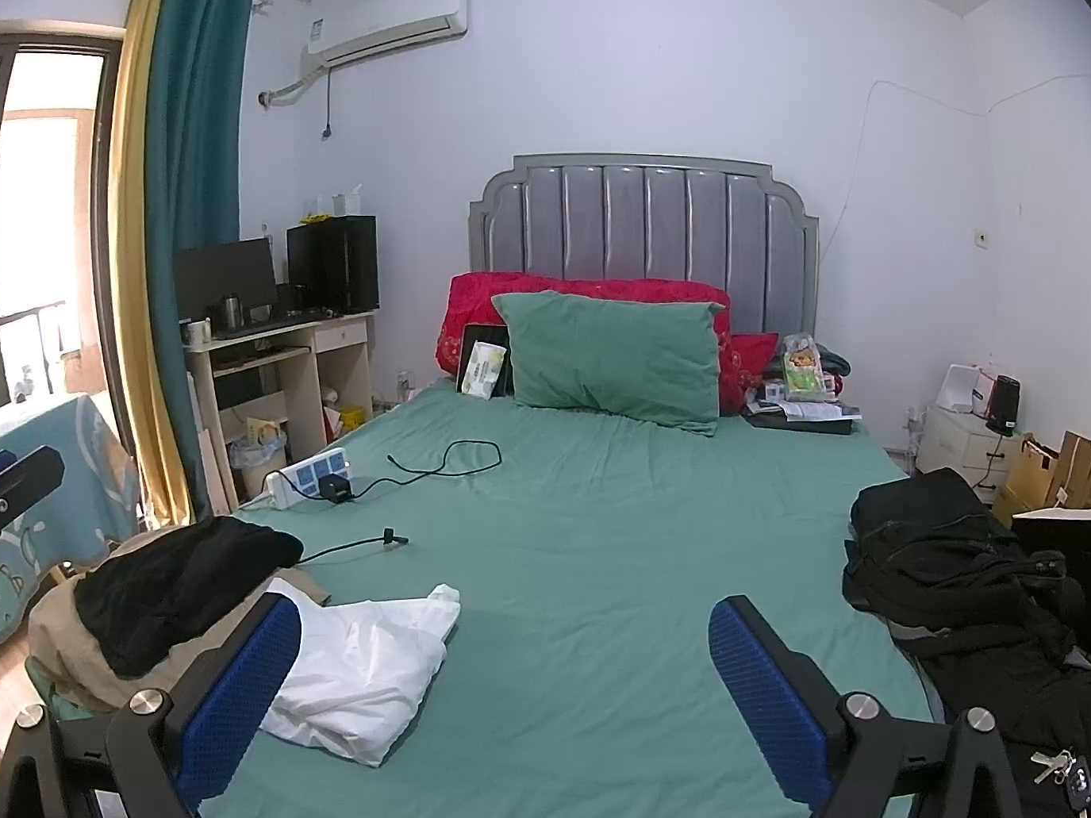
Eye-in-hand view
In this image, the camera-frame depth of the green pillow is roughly 129.4 centimeters.
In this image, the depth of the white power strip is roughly 91.3 centimeters.
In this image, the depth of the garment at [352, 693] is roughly 42.2 centimeters.
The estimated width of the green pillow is 32.0 centimeters.
